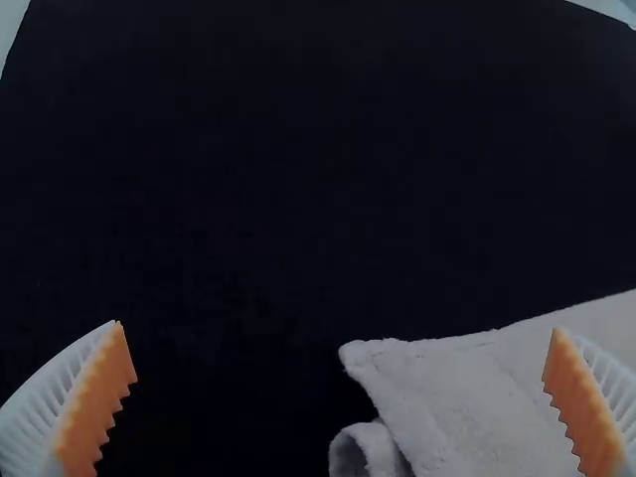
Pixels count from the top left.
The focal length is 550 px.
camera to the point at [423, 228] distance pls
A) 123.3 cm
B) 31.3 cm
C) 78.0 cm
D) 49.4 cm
B
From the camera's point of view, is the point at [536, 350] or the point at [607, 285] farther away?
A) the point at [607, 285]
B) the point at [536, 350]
A
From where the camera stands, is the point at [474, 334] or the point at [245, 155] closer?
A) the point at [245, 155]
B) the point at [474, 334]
B
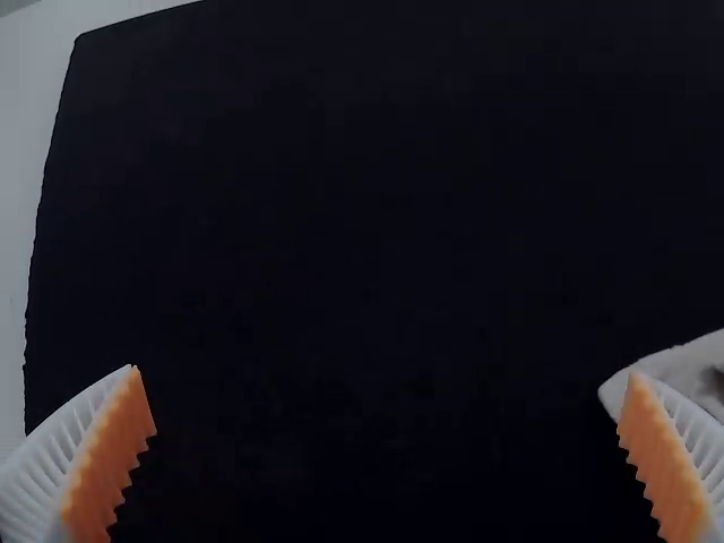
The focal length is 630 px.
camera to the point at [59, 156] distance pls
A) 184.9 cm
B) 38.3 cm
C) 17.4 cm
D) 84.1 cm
B
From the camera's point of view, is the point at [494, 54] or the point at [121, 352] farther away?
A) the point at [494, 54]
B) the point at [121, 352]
A
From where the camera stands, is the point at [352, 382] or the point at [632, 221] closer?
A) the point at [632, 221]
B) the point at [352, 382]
B
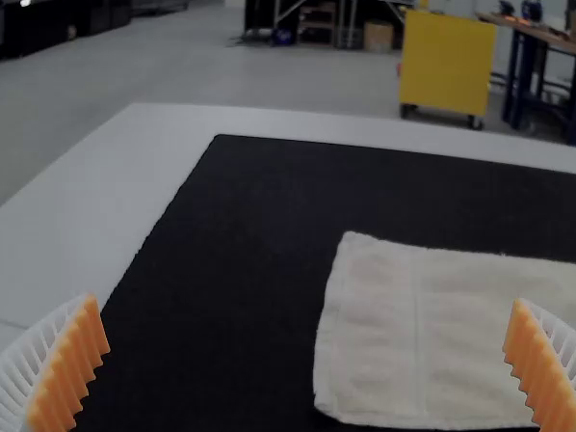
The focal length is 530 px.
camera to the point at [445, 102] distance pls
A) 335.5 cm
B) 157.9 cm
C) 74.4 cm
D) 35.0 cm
A
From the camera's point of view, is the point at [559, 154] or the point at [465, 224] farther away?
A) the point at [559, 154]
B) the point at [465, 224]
A
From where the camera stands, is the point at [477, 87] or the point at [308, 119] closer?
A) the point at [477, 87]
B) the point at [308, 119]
B
